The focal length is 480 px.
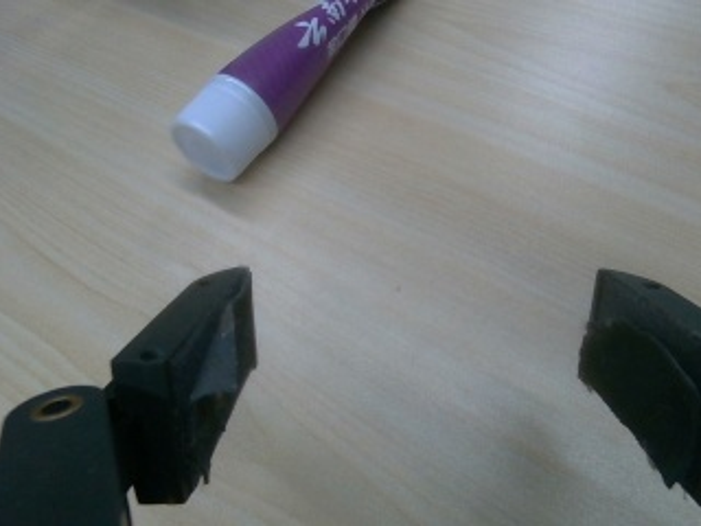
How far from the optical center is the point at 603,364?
86 millimetres

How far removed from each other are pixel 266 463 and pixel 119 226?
0.100 metres

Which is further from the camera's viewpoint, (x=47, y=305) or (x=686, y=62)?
(x=686, y=62)

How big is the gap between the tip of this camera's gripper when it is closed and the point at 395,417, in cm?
3.9

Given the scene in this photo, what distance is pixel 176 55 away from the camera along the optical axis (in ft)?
0.723

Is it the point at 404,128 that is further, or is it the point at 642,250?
the point at 404,128

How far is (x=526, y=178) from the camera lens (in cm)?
16.5

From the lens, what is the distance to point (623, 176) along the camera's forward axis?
0.528 feet

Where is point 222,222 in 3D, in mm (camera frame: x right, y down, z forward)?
(-44, -14, 168)

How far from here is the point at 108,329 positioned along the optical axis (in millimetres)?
152

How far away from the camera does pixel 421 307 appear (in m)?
0.144

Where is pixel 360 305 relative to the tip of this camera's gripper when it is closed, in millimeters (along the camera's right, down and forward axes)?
(-12, 7, 35)

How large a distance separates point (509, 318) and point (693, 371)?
7.4 cm

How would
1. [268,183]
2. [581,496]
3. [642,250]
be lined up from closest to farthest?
[581,496]
[642,250]
[268,183]

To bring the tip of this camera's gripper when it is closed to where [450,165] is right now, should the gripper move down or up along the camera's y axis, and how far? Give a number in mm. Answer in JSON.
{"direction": "up", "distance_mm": 42}

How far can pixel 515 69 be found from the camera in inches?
7.63

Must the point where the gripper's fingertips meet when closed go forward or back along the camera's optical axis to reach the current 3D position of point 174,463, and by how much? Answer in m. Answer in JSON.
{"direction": "back", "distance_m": 0.044}

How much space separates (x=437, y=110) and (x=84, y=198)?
0.451ft

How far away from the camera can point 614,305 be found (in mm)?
84

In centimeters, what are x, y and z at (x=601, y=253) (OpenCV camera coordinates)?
(8.0, -0.3, 14.7)

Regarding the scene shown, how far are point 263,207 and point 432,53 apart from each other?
0.336ft

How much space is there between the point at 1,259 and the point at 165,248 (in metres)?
0.058

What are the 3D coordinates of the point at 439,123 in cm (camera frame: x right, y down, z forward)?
(3.4, -5.4, 18.2)

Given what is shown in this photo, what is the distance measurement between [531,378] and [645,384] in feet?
0.183

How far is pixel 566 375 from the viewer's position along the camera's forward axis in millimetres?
129

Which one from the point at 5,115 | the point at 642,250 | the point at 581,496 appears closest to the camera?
the point at 581,496
